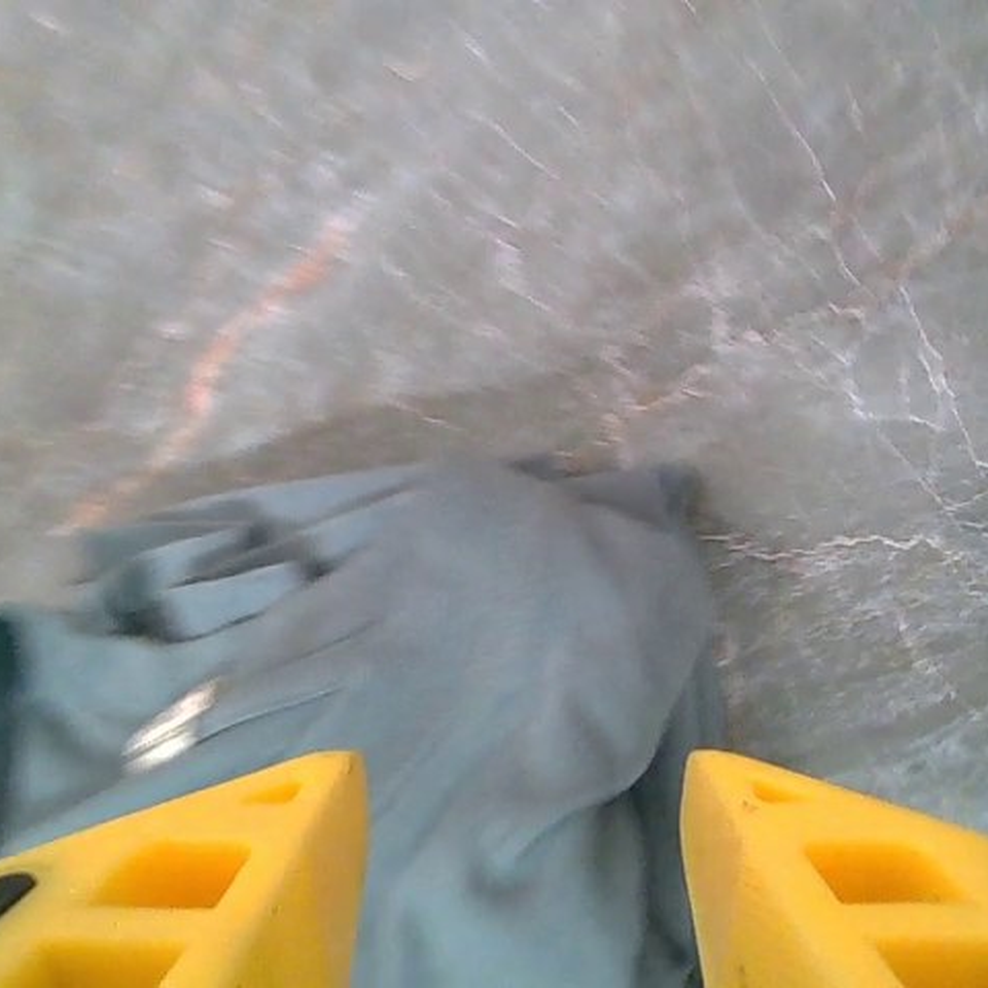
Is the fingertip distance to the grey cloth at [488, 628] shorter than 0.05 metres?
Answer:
No
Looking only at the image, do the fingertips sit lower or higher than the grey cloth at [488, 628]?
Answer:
Lower
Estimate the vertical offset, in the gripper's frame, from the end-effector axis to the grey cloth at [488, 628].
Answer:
Down by 0.025 metres
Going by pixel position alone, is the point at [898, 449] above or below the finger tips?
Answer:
Above
